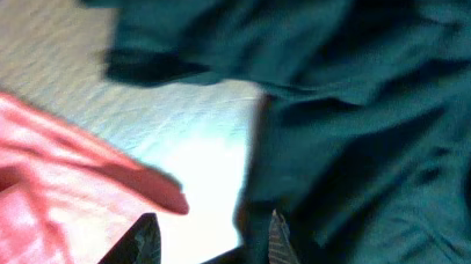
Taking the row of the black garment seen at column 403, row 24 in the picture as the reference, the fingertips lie below it.
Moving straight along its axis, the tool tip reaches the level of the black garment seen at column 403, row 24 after 9.0 cm.
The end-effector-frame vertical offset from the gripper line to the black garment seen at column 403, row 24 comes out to 3.5 cm up.
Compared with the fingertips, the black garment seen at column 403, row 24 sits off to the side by 8.2 cm to the right.
